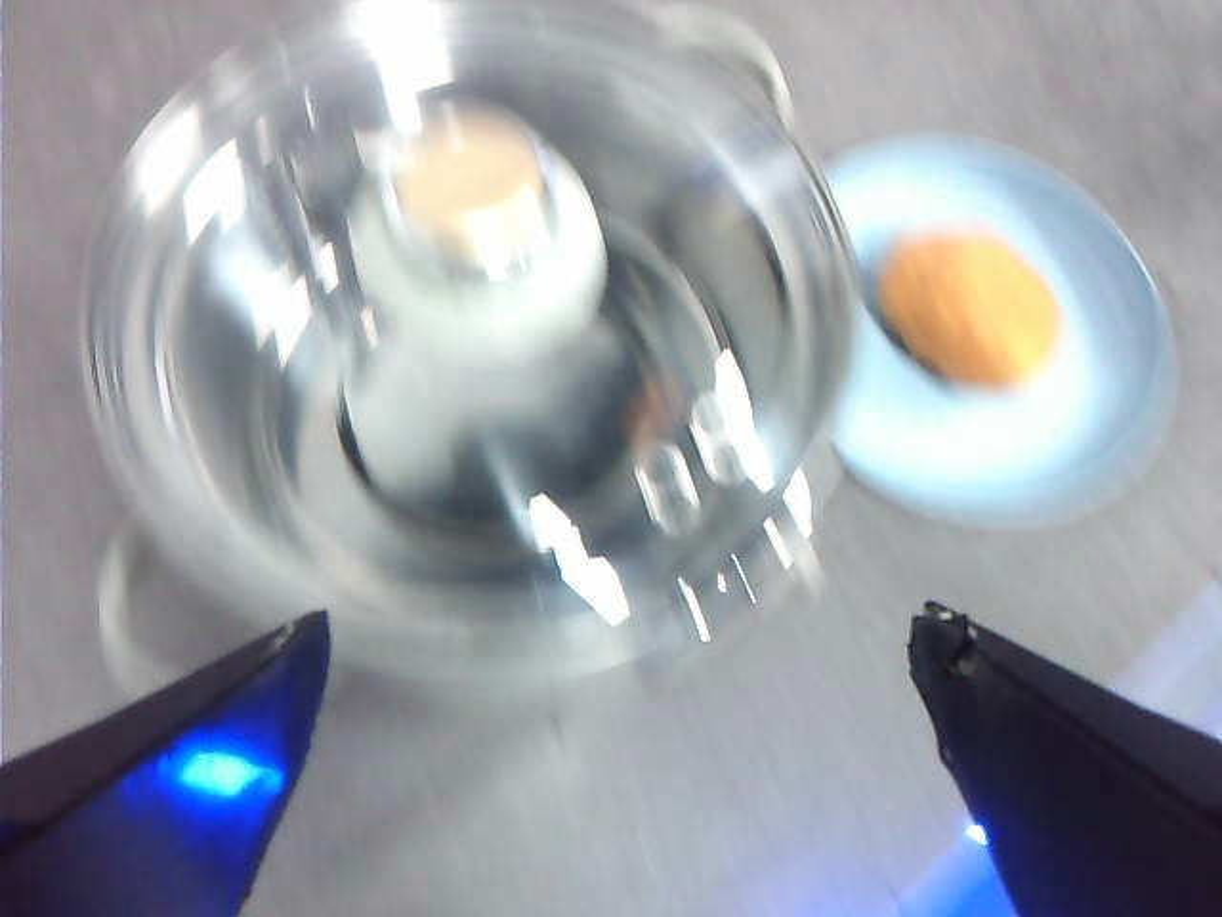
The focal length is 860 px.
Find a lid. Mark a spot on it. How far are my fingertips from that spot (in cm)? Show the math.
Where the fingertips would meet: at (624, 634), depth ≈ 13.3 cm
Lid: at (480, 325), depth ≈ 25.5 cm
Ahead = object depth − fingertip depth = 25.5 − 13.3 = 12.2 cm
Right of the fingertips ≈ -4.2 cm
Down from the fingertips ≈ -6.6 cm
Straight-line distance = √(ahead² + right² + down²) = √(12.2² + (-4.2)² + (-6.6)²) = 14.5 cm
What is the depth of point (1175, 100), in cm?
49.8
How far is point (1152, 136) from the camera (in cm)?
48.8
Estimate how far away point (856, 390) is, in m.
0.425
